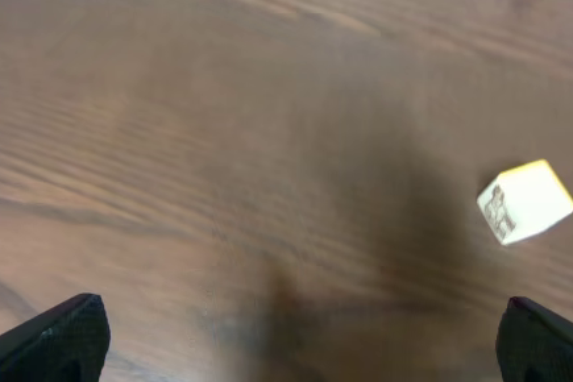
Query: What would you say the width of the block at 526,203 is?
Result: 4 centimeters
